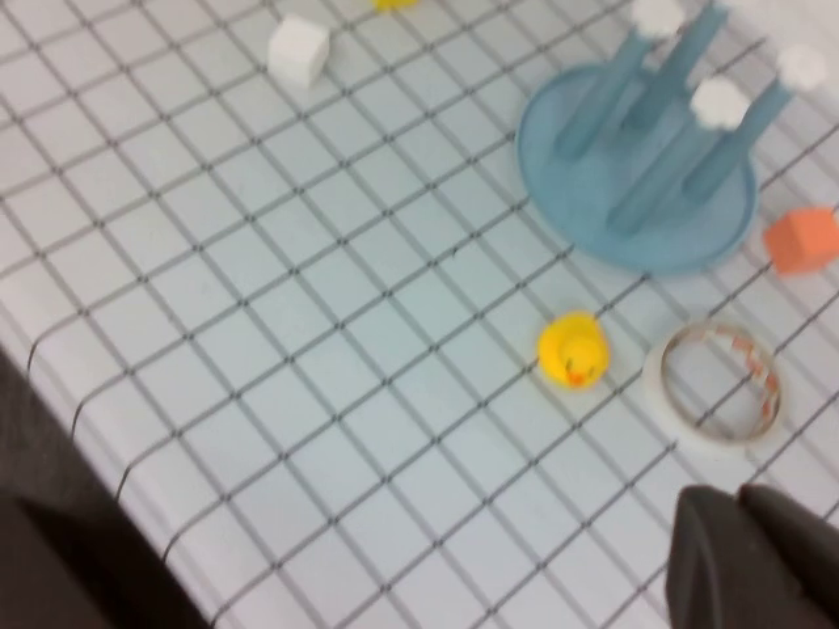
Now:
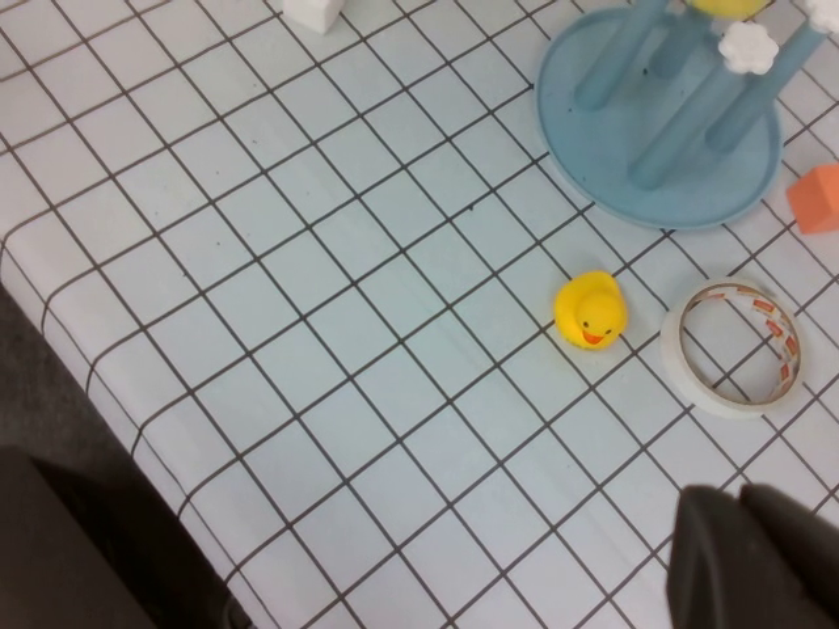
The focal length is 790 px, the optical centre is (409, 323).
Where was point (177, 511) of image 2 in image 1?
[163, 554]
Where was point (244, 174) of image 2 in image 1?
[230, 221]
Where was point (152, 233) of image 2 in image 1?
[138, 279]
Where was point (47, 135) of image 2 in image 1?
[35, 186]
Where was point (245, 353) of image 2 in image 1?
[231, 395]
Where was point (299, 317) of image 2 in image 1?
[284, 360]
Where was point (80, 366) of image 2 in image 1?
[66, 409]
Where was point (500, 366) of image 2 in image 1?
[484, 406]
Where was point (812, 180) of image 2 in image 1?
[786, 224]
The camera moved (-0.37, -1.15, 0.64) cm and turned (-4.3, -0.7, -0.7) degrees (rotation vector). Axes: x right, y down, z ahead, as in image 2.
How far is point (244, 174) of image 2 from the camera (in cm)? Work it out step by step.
In image 1: (230, 221)
Lens distortion: small
Without the rotation = (230, 221) rotated by (4.3, 0.7, 0.7) degrees = (240, 158)
Parallax in y = 158 − 174 = -16 px
Pixels from centre = 158 − 323 = -165 px
Depth = (focal length × move down − pixels from centre × move ahead) ÷ parallax = (790 × (-1.15) − (-165) × 0.64) ÷ (-16) = (-908.5 − (-105.6)) ÷ (-16) = -802.9 ÷ (-16) = 50.2 cm
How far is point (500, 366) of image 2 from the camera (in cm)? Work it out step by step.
In image 1: (484, 406)
Lens distortion: small
Without the rotation = (484, 406) rotated by (4.3, 0.7, 0.7) degrees = (493, 347)
Parallax in y = 347 − 366 = -19 px
Pixels from centre = 347 − 323 = 24 px
Depth = (focal length × move down − pixels from centre × move ahead) ÷ parallax = (790 × (-1.15) − 24 × 0.64) ÷ (-19) = (-908.5 − 15.36) ÷ (-19) = -923.86 ÷ (-19) = 48.6 cm
